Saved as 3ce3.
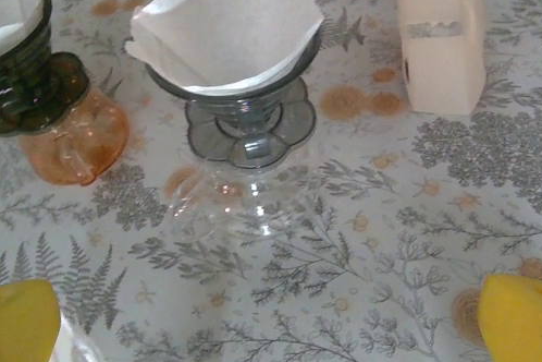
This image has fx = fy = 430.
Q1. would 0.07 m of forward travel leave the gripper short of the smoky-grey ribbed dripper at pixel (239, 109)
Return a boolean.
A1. True

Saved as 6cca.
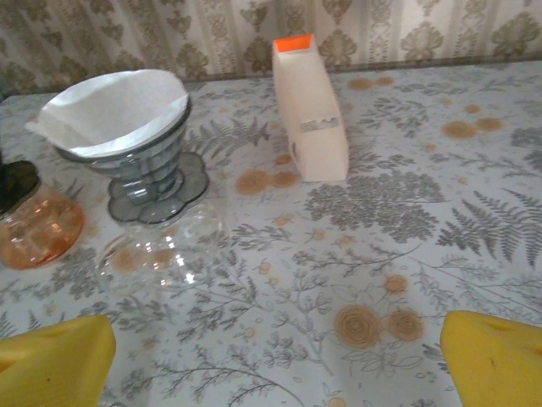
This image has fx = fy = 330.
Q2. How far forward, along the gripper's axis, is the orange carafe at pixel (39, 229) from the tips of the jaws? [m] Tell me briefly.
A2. 0.248 m.

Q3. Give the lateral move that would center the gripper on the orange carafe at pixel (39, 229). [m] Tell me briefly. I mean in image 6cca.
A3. Should be 0.258 m to the left.

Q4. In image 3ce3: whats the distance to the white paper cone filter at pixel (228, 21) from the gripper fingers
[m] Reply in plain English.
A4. Around 0.210 m to the white paper cone filter at pixel (228, 21).

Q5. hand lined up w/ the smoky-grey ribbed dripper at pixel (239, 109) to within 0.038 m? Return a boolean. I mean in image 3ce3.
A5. True

